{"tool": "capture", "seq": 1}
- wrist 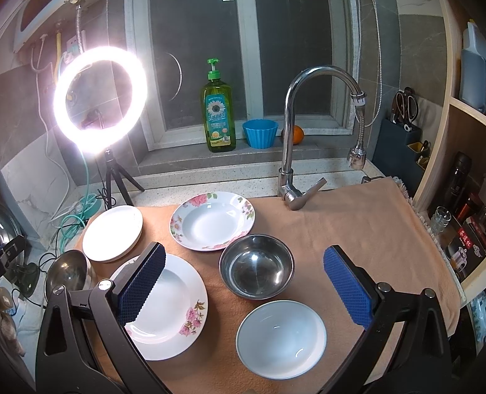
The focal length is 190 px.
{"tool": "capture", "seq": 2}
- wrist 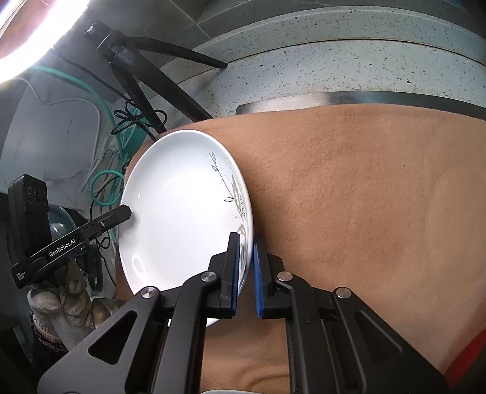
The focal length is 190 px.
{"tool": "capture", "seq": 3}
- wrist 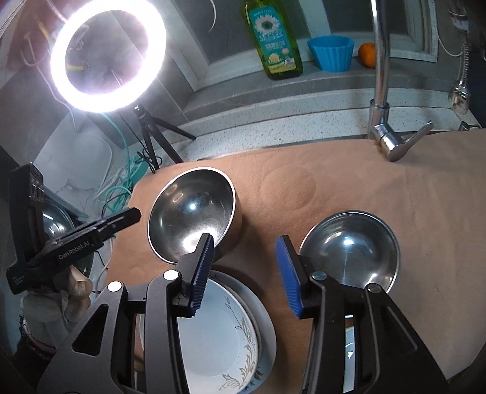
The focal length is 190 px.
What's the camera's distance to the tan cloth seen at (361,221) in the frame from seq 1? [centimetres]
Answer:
About 37.9cm from the camera.
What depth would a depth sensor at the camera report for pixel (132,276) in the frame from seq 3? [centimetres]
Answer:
Close to 31.8cm.
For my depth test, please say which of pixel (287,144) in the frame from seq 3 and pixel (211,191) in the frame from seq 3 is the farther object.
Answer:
Farther: pixel (287,144) in the frame from seq 3
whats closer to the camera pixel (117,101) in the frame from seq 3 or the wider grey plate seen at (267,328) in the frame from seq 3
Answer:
The wider grey plate seen at (267,328) in the frame from seq 3 is nearer the lens.
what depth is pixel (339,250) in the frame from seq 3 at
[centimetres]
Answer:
Approximately 19.2cm.
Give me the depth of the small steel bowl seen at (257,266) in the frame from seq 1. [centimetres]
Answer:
30.2cm, roughly.
